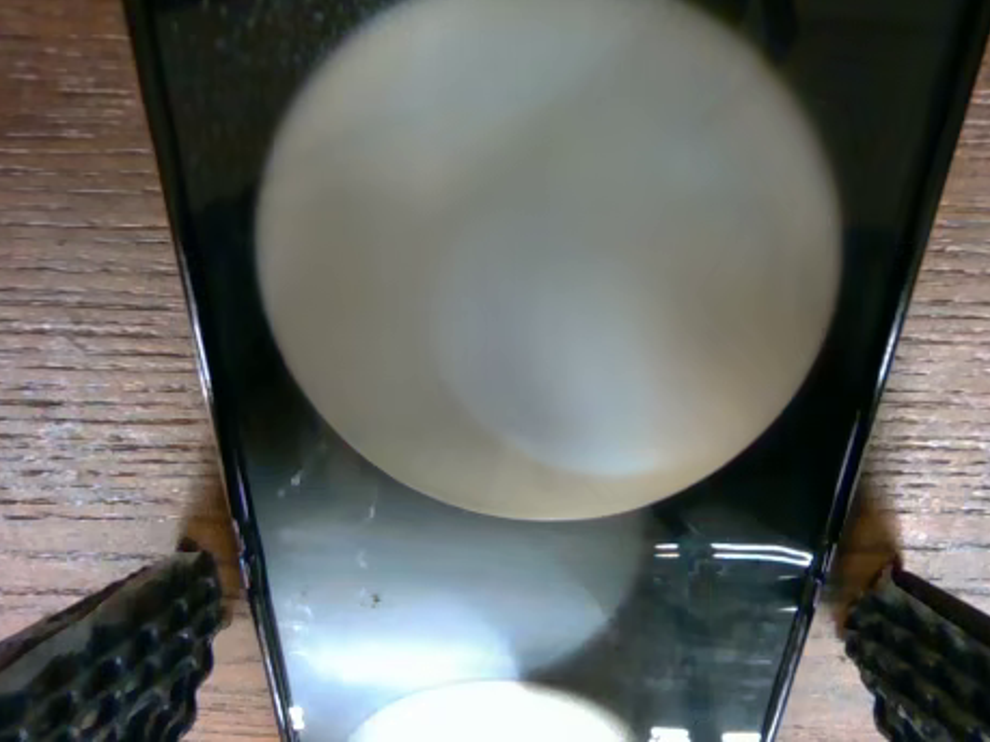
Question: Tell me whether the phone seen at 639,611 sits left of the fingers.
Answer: nope

